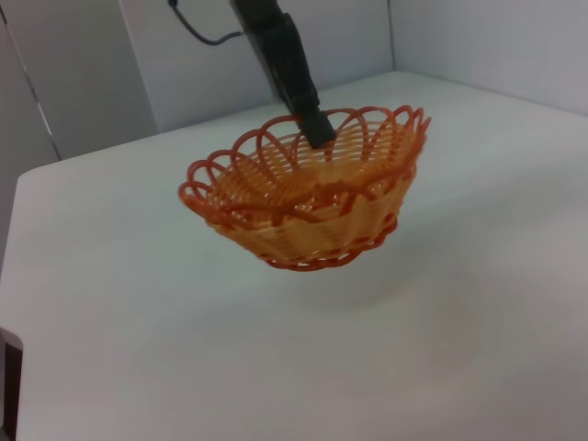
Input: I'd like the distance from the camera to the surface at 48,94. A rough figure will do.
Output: 96 cm
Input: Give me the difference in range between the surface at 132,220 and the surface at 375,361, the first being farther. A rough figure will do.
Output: 25 cm
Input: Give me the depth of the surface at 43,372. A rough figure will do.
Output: 36 cm
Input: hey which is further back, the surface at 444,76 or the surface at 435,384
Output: the surface at 444,76
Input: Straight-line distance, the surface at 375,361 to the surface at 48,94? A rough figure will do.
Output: 86 cm
